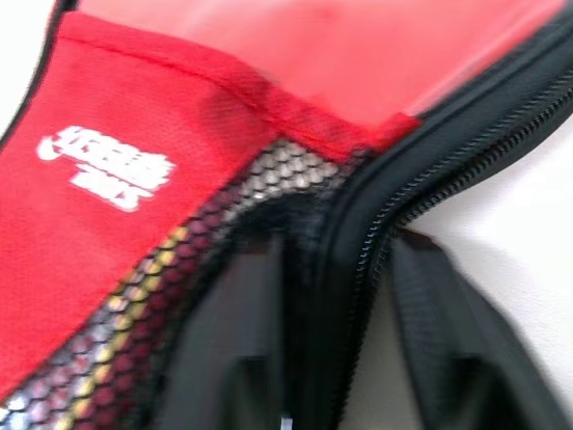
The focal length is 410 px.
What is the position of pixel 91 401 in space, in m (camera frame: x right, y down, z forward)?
(-0.034, 0.032, 0.071)

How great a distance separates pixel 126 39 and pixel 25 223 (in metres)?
0.053

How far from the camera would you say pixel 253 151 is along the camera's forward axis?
0.296ft

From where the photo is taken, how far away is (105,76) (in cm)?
10.3

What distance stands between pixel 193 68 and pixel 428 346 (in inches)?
3.08

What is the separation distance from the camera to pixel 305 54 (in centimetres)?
10.1

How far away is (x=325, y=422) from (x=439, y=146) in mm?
61

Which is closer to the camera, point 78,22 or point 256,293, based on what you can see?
point 256,293

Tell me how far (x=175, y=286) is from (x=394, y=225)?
0.047 m

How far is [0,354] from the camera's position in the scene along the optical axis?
7.5cm

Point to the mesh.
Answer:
(123, 321)

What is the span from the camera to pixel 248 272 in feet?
0.242

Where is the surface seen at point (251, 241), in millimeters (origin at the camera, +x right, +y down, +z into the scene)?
(-7, 6, 85)

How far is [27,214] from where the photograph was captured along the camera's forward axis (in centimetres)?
9.1

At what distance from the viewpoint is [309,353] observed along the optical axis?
3.23 inches

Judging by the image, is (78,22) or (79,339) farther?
(78,22)

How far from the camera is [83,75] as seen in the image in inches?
4.14
